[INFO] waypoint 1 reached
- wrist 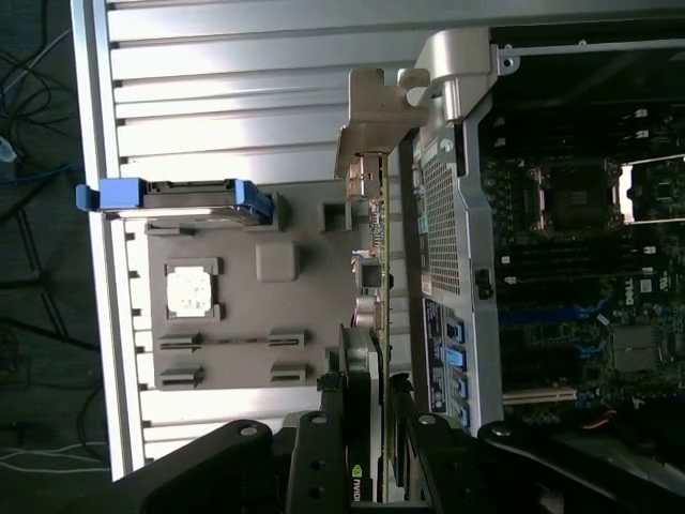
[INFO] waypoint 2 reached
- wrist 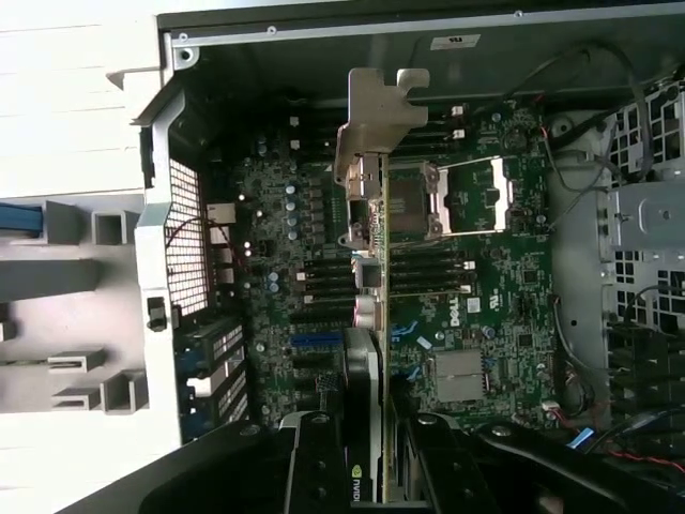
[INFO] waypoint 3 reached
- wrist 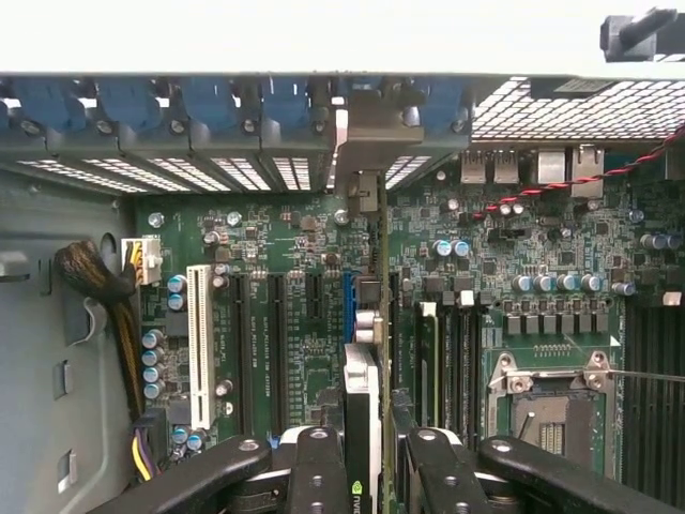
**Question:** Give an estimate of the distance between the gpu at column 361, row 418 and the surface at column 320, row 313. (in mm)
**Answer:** Roughly 99 millimetres.

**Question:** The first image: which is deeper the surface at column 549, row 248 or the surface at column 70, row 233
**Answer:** The surface at column 70, row 233.

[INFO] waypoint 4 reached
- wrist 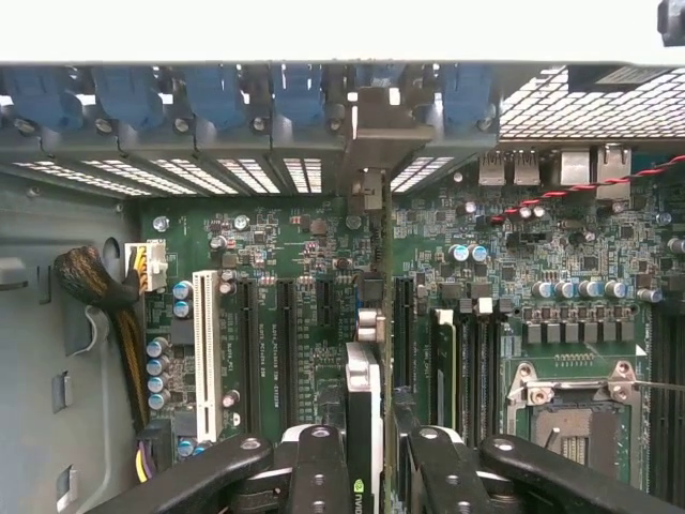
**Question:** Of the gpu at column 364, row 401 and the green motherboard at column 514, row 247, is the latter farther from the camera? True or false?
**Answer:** True.

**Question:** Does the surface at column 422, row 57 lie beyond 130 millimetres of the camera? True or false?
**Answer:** False.

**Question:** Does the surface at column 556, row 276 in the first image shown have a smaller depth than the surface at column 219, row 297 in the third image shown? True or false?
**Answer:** False.

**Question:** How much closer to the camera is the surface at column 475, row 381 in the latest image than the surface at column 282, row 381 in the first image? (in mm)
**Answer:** 195 millimetres.

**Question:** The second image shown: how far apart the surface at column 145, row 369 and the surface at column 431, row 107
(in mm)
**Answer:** Roughly 366 millimetres.

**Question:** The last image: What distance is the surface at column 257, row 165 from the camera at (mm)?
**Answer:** Roughly 137 millimetres.

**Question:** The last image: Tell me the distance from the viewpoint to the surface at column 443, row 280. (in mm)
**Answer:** Roughly 227 millimetres.

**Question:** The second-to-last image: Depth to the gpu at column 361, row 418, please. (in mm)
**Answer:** Roughly 132 millimetres.

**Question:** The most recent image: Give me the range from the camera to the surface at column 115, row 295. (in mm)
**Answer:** Roughly 160 millimetres.

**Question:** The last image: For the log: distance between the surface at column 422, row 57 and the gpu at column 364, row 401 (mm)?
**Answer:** Roughly 101 millimetres.

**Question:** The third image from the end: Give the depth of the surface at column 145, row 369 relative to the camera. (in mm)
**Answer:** Roughly 405 millimetres.

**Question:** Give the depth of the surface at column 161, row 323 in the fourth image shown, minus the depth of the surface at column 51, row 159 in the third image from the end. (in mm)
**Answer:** -185 millimetres.

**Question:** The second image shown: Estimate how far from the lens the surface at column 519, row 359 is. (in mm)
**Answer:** Roughly 389 millimetres.

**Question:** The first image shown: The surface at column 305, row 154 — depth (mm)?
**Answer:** Roughly 441 millimetres.

